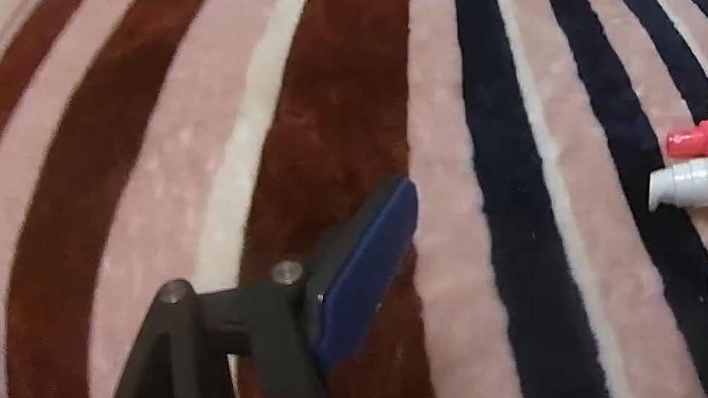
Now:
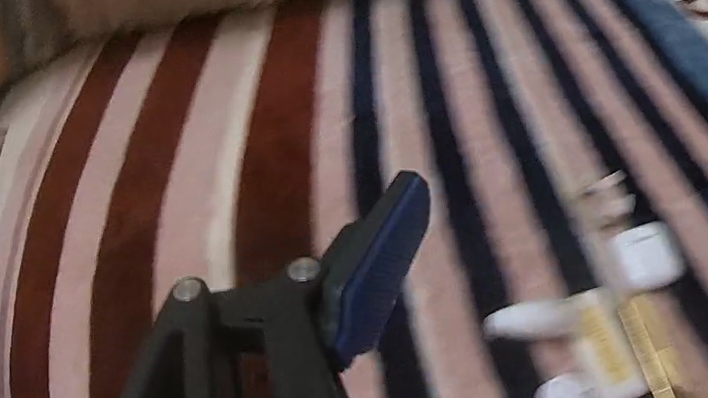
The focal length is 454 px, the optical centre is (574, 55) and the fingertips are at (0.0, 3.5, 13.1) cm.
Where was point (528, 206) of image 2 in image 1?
[667, 73]
